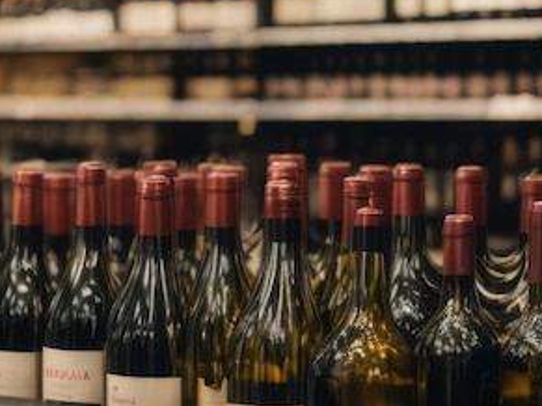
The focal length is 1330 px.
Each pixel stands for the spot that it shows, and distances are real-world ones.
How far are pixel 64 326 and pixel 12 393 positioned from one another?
0.28 feet

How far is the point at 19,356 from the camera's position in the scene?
4.56ft

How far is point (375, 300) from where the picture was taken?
1213 millimetres

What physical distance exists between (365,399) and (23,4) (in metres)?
4.87

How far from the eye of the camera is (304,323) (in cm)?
132

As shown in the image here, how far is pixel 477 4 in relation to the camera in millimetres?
4573

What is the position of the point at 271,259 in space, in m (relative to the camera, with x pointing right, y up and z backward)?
(0.00, -0.06, -1.31)

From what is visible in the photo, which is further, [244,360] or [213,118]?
[213,118]

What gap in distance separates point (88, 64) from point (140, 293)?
455cm

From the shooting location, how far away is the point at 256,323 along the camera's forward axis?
1.31m

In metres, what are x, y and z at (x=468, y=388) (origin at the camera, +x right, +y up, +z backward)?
(0.18, -0.16, -1.19)

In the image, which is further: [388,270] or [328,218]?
[328,218]

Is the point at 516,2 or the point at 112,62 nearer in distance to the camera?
the point at 516,2

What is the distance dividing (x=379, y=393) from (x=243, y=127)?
3.94 meters

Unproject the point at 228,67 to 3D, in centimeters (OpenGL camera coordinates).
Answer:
(-18, 56, -549)

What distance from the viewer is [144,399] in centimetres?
127

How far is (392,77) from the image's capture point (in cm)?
490

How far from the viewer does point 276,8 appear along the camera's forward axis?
194 inches

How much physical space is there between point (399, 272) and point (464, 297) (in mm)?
206

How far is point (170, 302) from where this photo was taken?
136 centimetres

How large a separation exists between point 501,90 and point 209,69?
1.33 m

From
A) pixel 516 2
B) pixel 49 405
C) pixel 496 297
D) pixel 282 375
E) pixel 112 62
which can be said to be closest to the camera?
pixel 49 405

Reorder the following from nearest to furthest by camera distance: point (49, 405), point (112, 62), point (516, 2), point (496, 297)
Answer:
point (49, 405) → point (496, 297) → point (516, 2) → point (112, 62)
